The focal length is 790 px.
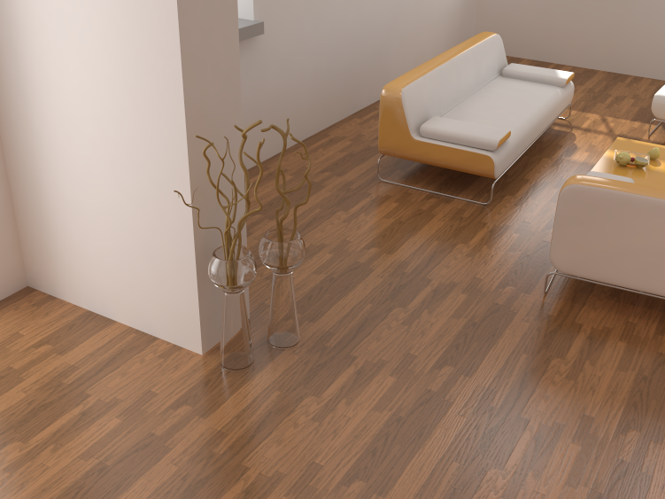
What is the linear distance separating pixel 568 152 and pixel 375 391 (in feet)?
10.7

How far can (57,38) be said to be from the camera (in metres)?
3.20

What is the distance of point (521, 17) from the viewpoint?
8.10m

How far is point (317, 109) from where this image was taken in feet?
19.7

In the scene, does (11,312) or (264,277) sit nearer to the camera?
(11,312)

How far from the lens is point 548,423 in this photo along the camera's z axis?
10.3 ft

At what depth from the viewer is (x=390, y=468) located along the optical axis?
2922mm

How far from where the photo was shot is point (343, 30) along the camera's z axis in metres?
6.04

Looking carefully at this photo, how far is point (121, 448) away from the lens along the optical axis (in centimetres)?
301

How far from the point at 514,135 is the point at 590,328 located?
1794 mm

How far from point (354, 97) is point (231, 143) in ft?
10.9

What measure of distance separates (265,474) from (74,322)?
4.51ft

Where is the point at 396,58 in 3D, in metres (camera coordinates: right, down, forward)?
(0.57, -1.71, 6.96)

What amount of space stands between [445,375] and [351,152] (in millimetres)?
2676

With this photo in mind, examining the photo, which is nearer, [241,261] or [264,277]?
[241,261]

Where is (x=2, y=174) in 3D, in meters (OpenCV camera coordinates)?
(-1.54, -0.35, 3.72)

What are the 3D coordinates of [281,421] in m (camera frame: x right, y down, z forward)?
(-0.20, 0.68, 3.15)

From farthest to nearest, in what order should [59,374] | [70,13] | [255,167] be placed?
1. [255,167]
2. [59,374]
3. [70,13]

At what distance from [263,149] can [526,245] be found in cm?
203

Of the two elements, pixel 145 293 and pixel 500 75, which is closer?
pixel 145 293

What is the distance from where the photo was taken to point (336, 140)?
5.96m

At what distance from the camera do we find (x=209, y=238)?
3345 millimetres

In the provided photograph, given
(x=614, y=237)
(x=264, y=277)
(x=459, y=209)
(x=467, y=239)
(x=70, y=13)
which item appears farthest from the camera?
(x=459, y=209)
